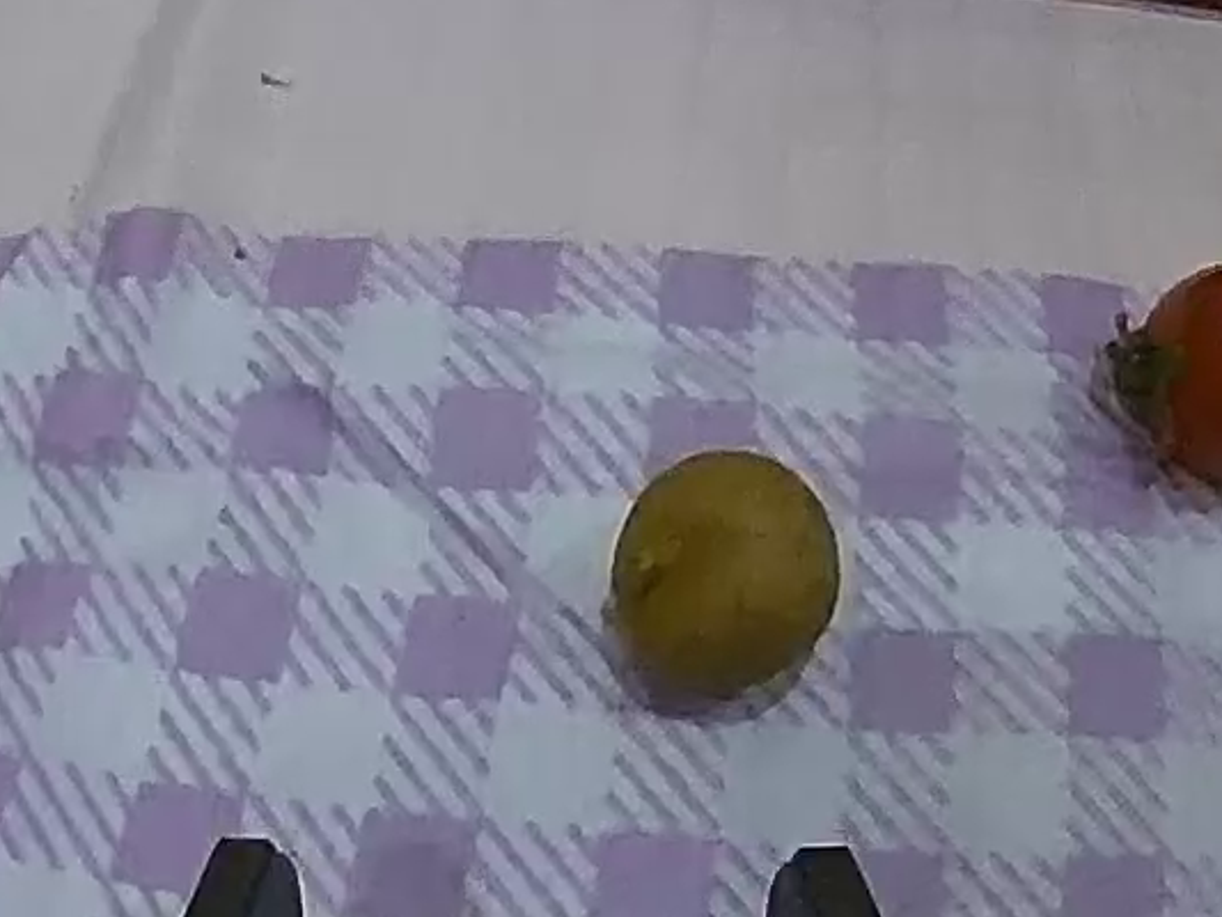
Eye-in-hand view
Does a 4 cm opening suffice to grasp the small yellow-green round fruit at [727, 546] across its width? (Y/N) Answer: Y
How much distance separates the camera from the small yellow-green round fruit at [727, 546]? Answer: approx. 14.2 cm
